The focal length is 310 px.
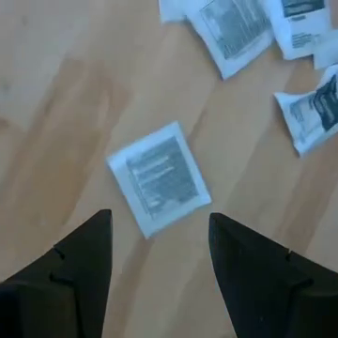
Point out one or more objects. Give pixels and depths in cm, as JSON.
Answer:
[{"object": "square white packet", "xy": [159, 176], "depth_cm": 18.9}]

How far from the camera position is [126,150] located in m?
0.180

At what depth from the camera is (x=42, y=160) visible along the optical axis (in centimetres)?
16.4

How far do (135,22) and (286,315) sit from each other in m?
0.165

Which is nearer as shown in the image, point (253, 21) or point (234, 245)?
point (234, 245)

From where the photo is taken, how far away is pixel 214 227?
0.330ft

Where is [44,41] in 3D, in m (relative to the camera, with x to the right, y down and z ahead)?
(-0.067, -0.069, 0.158)

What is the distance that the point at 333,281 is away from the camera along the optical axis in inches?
2.56

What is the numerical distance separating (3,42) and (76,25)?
0.040m

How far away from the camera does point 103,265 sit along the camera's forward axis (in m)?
0.084

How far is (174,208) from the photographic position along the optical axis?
0.637 feet

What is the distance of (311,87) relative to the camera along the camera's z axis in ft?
0.727

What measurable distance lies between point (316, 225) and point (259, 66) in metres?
0.124

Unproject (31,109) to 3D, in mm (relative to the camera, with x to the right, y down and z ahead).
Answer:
(-75, -33, 159)

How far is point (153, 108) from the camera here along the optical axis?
0.184m

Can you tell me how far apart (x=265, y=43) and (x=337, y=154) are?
9.9cm

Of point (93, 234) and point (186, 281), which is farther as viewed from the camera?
point (186, 281)

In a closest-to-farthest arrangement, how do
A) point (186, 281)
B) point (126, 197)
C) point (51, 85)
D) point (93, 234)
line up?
point (93, 234)
point (51, 85)
point (126, 197)
point (186, 281)
